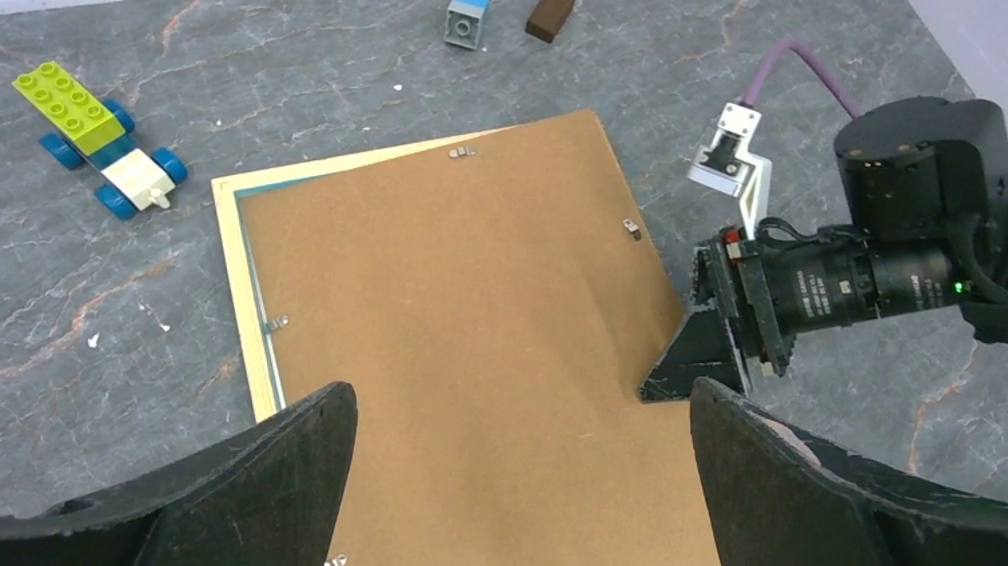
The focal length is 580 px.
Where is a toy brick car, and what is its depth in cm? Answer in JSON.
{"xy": [92, 120], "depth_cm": 40.2}
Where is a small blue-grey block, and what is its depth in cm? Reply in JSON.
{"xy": [470, 27], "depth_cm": 54.0}
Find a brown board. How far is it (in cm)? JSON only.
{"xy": [462, 280], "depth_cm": 45.2}
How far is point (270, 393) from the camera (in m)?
0.414
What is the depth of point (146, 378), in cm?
41.1
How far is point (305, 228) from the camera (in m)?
0.462
